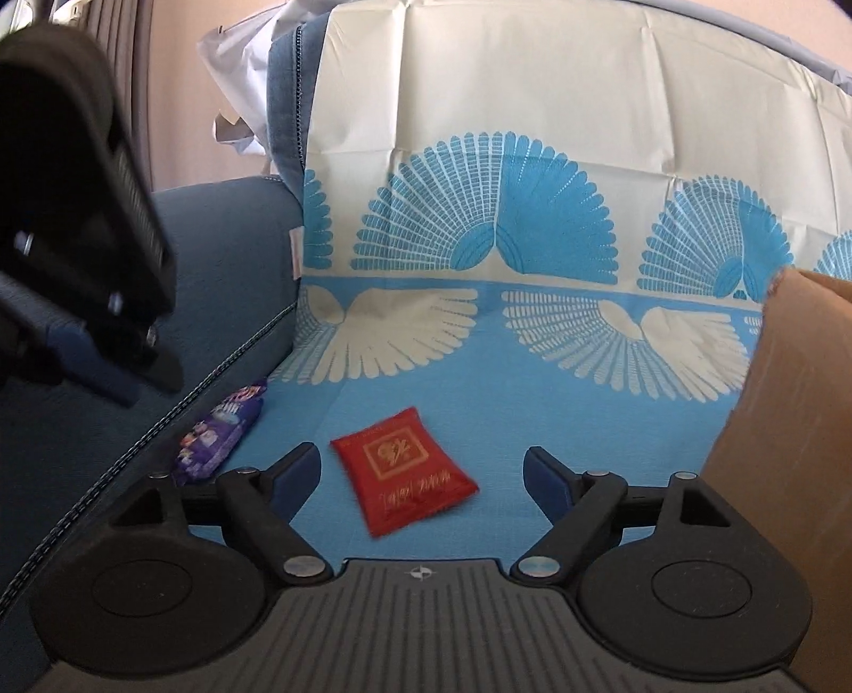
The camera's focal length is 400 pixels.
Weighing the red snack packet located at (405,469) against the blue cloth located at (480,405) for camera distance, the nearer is the red snack packet.
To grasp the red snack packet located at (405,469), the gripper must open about 5.1 cm.
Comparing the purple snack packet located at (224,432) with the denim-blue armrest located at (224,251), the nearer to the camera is the purple snack packet.
